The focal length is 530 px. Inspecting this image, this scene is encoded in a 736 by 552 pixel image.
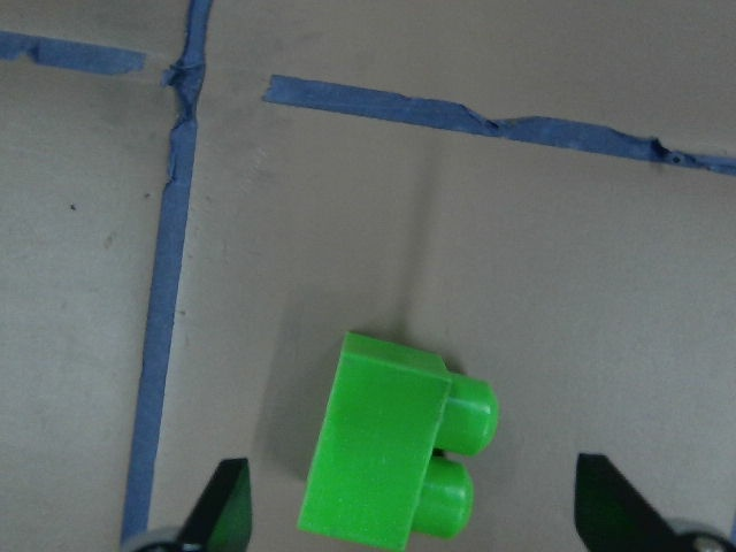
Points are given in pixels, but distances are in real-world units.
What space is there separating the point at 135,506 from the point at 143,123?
0.150m

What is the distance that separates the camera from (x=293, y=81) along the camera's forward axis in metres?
0.196

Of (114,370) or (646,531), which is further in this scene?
(114,370)

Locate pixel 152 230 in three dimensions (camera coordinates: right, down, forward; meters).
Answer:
(-0.082, -0.017, 0.202)

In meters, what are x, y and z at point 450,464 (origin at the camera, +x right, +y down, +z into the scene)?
(0.029, 0.068, 0.193)

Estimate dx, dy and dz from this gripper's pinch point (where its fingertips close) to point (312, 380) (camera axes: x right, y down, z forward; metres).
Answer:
(-0.034, -0.017, 0.048)

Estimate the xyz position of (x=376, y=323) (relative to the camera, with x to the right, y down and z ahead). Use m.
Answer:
(0.002, 0.018, 0.205)

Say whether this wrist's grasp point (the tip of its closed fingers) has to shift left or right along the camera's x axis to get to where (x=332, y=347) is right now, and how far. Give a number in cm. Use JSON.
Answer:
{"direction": "left", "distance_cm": 2.6}

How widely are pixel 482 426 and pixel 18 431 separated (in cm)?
18.0

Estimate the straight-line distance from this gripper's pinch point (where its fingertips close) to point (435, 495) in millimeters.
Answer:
31

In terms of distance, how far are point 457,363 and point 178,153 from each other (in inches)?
5.19

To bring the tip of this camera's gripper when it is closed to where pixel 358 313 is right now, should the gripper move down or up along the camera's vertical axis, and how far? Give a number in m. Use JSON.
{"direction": "up", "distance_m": 0.043}

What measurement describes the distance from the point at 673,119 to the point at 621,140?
2.1 centimetres

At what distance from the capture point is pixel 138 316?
20.6 centimetres

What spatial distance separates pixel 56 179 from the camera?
0.200m

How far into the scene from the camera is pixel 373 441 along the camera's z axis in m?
0.173

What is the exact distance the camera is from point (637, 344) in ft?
0.675

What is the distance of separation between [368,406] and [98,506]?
127mm

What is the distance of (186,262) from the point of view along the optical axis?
0.203 m

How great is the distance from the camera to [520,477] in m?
0.212

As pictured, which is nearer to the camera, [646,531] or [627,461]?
[646,531]

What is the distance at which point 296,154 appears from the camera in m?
0.199

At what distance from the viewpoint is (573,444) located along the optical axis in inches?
8.27

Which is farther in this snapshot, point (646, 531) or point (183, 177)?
point (183, 177)

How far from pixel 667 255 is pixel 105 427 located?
227mm
